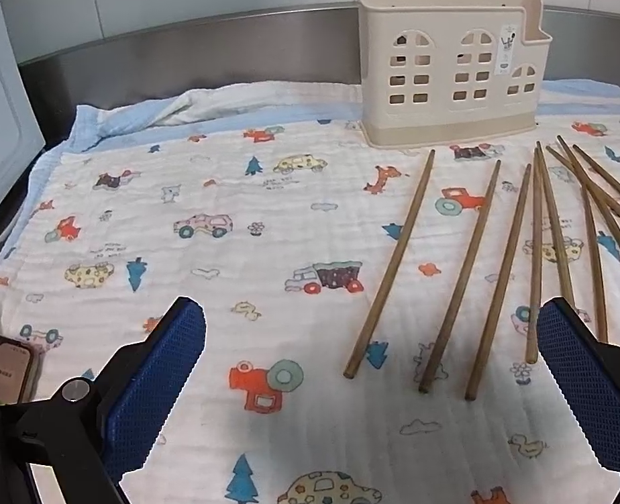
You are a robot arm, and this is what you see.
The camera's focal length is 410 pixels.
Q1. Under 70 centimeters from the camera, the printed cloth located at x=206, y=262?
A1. yep

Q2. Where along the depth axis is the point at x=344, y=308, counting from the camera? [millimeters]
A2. 272 millimeters or so.

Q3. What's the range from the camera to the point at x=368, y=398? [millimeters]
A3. Its depth is about 226 millimeters.

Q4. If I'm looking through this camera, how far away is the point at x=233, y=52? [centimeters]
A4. 44 centimeters.

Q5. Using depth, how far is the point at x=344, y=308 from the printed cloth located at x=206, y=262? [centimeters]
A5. 11 centimeters

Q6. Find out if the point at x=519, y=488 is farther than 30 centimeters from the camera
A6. nope

